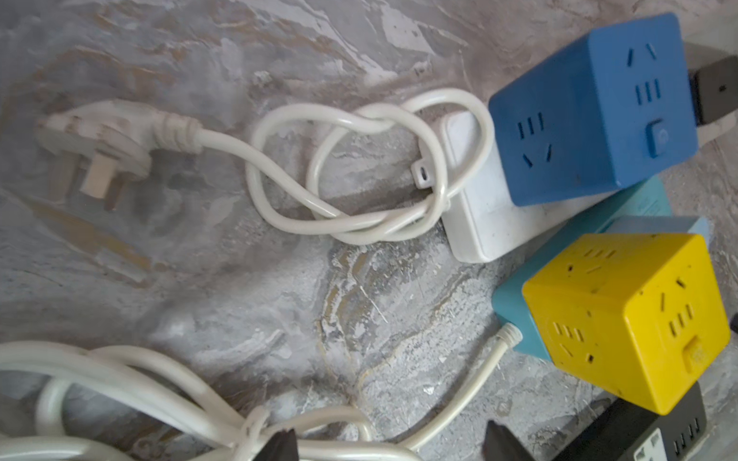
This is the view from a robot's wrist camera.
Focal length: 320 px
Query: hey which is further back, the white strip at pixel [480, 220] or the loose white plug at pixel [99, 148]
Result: the white strip
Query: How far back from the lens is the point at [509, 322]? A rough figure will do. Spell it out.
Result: twenty centimetres
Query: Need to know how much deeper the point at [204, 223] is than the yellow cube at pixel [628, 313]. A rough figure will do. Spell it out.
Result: three centimetres
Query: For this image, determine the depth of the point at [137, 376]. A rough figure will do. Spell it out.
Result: thirteen centimetres
